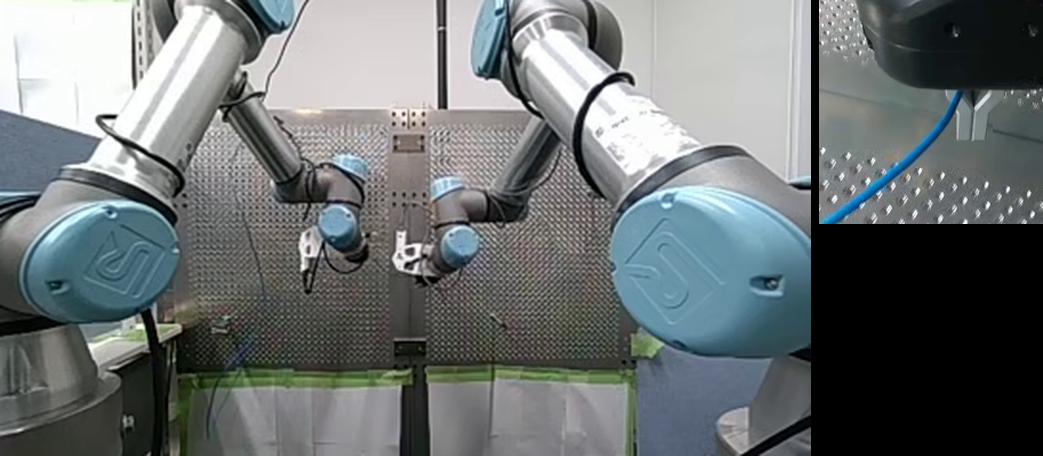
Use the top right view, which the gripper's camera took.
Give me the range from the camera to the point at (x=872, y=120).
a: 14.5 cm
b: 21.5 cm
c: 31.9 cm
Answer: c
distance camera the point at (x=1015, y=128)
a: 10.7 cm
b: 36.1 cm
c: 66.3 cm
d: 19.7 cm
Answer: b
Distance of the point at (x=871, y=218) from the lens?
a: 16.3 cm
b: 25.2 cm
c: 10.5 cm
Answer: b
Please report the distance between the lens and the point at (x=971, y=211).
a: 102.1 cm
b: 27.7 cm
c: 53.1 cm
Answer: b
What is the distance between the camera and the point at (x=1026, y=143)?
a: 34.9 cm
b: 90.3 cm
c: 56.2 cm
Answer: a
